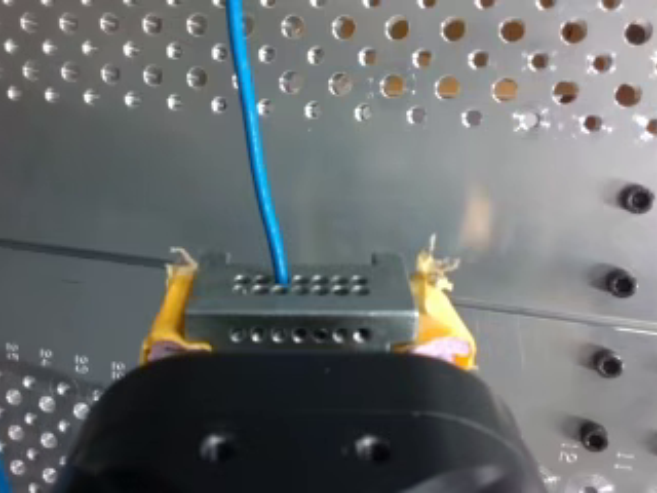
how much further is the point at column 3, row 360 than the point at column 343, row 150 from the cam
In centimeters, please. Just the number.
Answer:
6.3
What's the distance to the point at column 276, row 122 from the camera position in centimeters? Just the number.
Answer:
24.7
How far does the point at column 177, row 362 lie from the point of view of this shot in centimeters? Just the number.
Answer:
8.5
